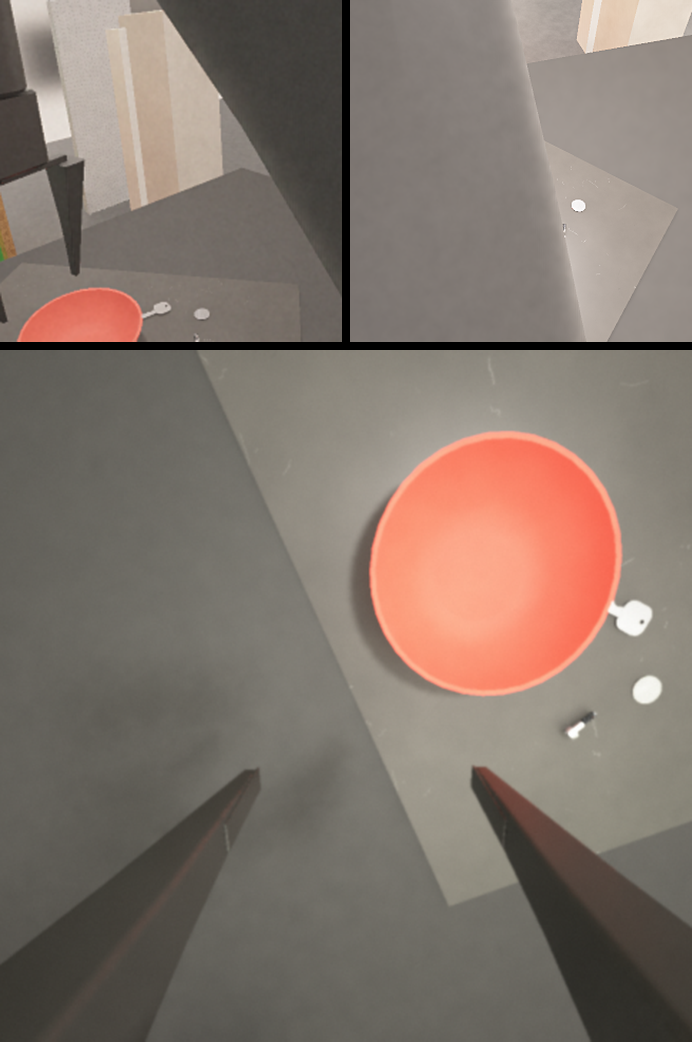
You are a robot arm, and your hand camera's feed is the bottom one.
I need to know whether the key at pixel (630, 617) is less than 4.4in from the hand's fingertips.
no
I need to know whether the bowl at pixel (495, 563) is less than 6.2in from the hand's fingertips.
no
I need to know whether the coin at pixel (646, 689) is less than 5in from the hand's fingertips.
no
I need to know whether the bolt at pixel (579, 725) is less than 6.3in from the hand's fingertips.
no
